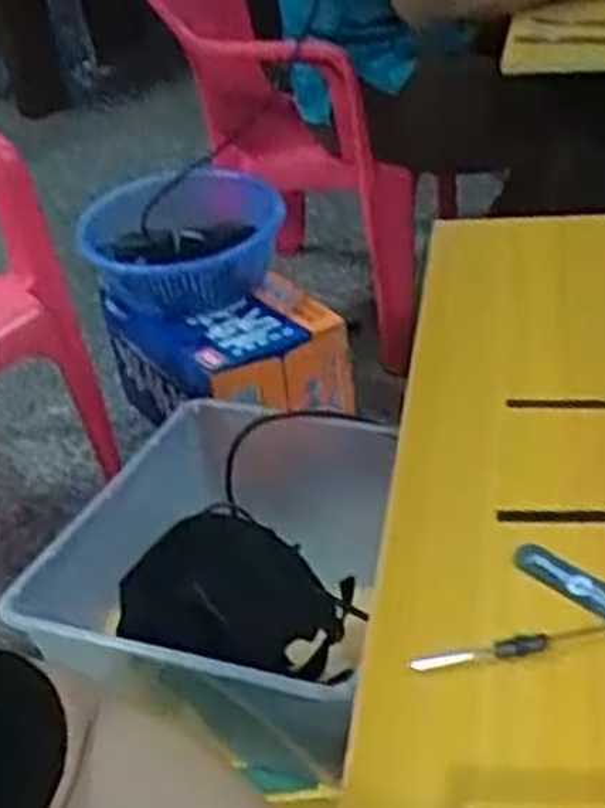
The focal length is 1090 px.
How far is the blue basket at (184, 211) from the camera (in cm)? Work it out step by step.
Endpoints: (74, 238), (276, 238)
Physical span ≈ 28.1 cm
Span in pixels = 276 - 74 = 202 px
Depth = focal length * physical span / span in pixels = 1090 * 28.1 / 202 = 151.6 cm
